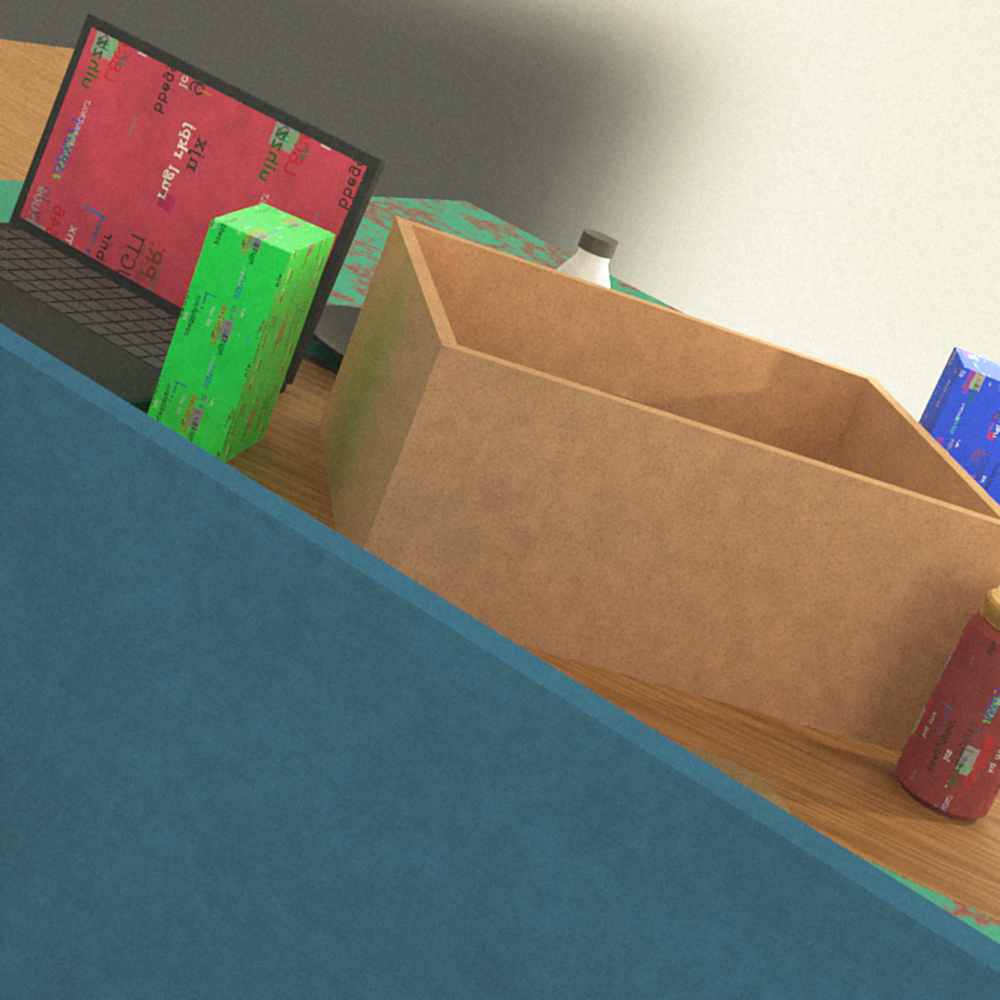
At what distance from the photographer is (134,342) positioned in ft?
4.621

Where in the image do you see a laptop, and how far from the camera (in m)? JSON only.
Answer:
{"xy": [155, 204], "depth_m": 1.510}

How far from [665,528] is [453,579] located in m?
0.135

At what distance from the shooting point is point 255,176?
1470 mm

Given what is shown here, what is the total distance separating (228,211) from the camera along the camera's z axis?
4.859 feet

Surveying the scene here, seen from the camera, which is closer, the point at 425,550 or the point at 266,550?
the point at 266,550

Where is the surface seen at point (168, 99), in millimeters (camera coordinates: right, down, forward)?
(-262, -317, 1502)

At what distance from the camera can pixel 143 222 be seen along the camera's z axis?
4.973 ft

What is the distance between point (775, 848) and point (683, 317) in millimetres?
807

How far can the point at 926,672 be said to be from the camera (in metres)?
1.243

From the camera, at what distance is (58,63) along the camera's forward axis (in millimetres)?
6889

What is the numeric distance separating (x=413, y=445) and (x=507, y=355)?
0.309 meters

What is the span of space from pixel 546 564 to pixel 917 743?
0.261 metres

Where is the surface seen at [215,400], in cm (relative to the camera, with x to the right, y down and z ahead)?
(-18.8, -6.6, 125.8)

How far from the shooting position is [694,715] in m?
1.193

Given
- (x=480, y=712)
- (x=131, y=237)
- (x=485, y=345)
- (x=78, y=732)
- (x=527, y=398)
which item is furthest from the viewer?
(x=131, y=237)

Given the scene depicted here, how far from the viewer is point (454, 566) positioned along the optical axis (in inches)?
45.87

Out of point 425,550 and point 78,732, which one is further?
point 425,550
